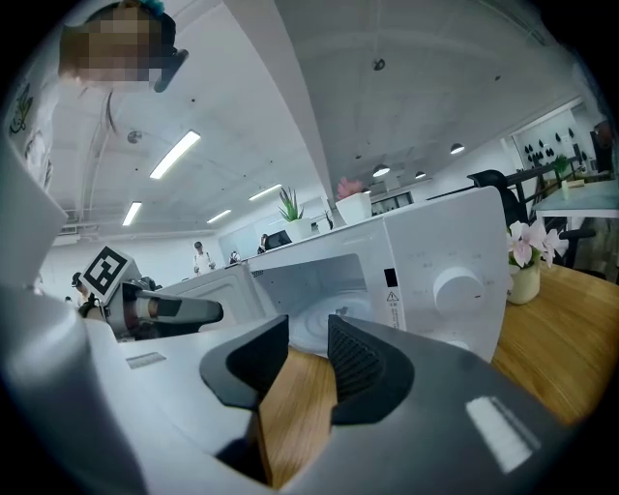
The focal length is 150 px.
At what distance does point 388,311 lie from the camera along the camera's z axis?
159mm

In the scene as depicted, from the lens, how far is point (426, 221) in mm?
93

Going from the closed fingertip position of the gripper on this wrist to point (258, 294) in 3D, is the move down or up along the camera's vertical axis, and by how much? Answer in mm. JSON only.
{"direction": "down", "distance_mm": 71}

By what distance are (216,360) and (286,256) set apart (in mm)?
206

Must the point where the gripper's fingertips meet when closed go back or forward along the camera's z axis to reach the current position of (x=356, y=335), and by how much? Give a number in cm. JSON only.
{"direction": "back", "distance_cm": 3.7}

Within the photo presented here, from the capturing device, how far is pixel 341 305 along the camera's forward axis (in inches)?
15.94

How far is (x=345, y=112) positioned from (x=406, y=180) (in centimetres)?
432.1

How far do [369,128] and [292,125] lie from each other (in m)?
1.617

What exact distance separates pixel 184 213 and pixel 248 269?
19.453 ft

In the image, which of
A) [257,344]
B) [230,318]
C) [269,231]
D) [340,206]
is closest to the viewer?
[257,344]

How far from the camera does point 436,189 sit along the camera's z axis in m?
4.428

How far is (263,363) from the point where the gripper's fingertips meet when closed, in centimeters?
4.5

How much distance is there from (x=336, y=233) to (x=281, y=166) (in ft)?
14.651

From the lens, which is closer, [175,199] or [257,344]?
[257,344]

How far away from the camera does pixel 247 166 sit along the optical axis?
3469 millimetres

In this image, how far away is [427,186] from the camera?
15.144ft

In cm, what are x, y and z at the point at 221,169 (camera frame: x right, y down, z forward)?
(-221.3, -194.2, 318.3)

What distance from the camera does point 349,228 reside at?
0.551ft

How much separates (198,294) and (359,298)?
416 mm

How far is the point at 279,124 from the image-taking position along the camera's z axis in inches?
96.12

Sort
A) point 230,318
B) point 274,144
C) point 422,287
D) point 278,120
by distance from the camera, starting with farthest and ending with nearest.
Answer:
1. point 274,144
2. point 278,120
3. point 230,318
4. point 422,287

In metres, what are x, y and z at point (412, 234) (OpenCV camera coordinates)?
(0.081, -0.009, 0.101)

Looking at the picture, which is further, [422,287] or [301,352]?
[301,352]

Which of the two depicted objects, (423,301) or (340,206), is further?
(340,206)

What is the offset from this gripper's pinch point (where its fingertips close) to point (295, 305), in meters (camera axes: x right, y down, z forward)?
(-0.036, 0.140, 0.342)

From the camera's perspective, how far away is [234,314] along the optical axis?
0.312m

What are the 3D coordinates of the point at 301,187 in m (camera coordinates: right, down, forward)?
(-0.265, -2.072, 4.972)
